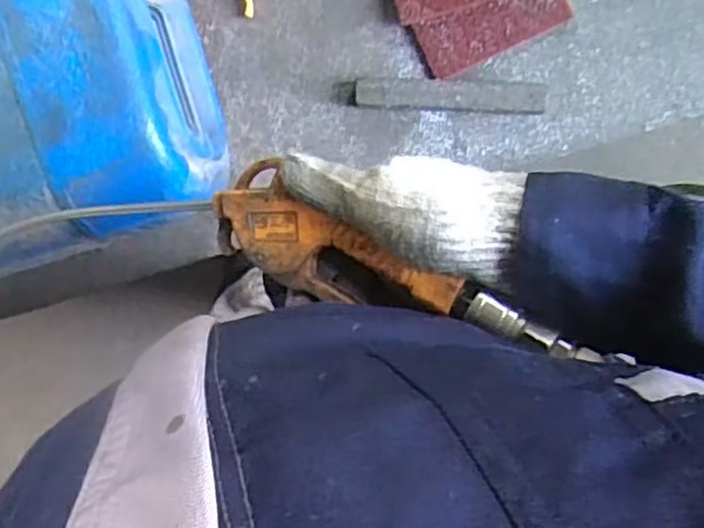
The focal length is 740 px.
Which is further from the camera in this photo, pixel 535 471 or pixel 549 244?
pixel 549 244

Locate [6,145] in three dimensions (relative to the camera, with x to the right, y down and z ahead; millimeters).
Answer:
(-267, -91, 574)

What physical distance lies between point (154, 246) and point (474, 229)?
0.572 m

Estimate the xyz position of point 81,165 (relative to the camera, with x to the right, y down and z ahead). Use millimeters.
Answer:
(-207, -76, 571)

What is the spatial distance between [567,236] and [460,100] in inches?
19.40

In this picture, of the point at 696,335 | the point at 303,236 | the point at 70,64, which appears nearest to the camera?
the point at 696,335

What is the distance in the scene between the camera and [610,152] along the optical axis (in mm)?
1287

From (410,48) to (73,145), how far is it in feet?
1.233

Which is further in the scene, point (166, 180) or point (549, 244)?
point (166, 180)

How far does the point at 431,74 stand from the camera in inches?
30.63

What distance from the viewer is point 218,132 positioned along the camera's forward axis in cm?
71.4

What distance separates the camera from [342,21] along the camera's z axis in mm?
782

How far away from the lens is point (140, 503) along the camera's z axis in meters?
0.168

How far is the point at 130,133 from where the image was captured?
1.854 ft

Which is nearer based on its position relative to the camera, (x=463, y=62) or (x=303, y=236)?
(x=303, y=236)

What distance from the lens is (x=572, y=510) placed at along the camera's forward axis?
0.488 ft

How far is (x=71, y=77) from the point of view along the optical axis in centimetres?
56.0

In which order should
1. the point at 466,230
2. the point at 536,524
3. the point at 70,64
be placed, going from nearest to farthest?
the point at 536,524, the point at 466,230, the point at 70,64

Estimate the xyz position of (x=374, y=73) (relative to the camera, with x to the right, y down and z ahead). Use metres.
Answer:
(0.024, -0.204, 0.794)

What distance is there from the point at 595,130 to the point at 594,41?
0.091m

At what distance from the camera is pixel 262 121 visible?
0.798 m

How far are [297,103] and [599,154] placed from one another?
695 mm

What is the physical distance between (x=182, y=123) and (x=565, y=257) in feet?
1.369
